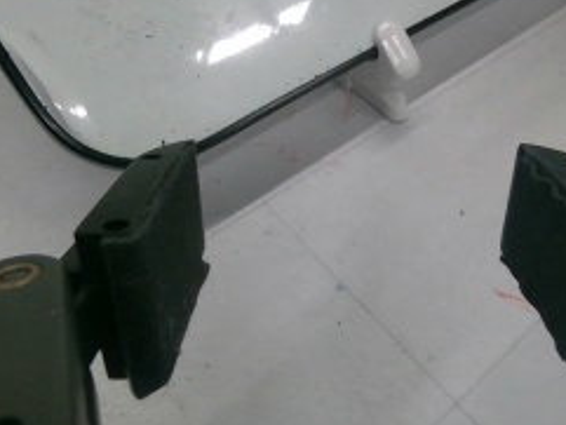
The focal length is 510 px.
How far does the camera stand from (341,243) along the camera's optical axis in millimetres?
174

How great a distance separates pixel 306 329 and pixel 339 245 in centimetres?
3.3

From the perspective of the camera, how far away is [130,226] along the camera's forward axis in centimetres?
7.8

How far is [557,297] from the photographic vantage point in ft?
0.29

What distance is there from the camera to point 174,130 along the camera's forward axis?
0.521ft

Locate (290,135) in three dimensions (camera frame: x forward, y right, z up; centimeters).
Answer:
(20.5, 0.3, 3.1)

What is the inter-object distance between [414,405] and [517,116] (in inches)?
5.23

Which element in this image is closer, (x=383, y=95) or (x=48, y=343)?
(x=48, y=343)

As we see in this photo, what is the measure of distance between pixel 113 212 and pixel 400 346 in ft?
0.34

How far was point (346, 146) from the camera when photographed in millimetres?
201

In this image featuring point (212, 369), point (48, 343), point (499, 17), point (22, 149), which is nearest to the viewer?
point (48, 343)

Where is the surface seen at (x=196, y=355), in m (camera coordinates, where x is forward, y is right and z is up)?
(0.152, -0.025, -0.043)

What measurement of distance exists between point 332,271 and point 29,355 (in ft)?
0.38

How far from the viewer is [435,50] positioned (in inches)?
9.24

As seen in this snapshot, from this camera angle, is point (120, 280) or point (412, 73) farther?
point (412, 73)

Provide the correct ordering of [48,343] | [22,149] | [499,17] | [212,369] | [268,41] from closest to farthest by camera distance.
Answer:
[48,343] < [212,369] < [268,41] < [22,149] < [499,17]

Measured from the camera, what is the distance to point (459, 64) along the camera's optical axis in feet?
0.75

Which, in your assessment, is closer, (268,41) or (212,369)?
(212,369)

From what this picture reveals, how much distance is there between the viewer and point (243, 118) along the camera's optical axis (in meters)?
0.17

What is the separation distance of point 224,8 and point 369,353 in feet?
0.39

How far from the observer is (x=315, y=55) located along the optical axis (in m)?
0.18

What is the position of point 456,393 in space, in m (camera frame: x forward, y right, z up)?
(0.144, 0.051, -0.053)
